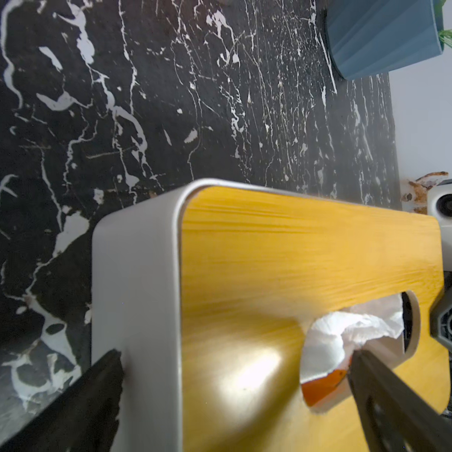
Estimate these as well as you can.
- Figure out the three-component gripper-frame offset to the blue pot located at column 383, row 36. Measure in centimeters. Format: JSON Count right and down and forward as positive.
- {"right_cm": 17.7, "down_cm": -13.8, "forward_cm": 31.3}
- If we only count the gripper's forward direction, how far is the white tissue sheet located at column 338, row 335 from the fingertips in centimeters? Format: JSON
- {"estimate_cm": 1.9}
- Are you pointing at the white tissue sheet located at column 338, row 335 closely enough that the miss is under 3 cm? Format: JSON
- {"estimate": false}
